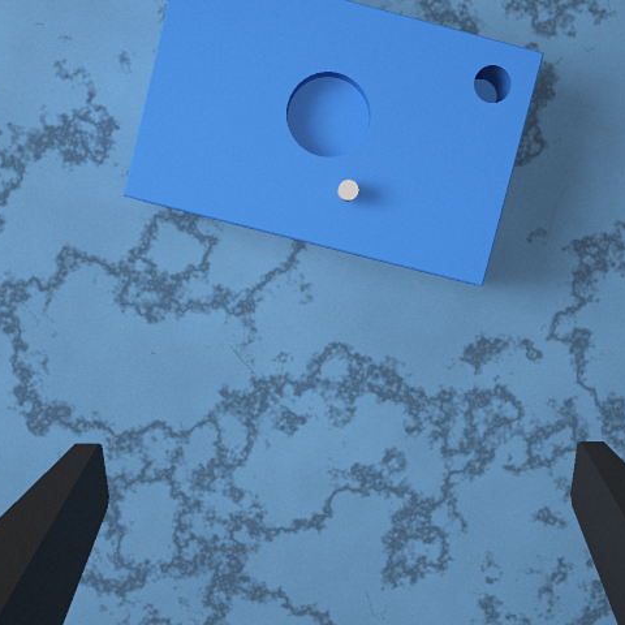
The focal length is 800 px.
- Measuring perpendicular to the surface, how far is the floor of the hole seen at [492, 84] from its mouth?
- 2.1cm
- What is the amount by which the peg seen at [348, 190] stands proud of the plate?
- 0.8cm
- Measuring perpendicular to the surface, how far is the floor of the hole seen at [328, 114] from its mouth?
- 0.8cm
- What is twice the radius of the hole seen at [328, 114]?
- 2.7cm
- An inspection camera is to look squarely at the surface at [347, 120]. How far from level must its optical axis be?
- 90°
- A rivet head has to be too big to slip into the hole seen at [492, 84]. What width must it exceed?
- 1.2cm
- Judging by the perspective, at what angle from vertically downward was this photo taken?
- 4°
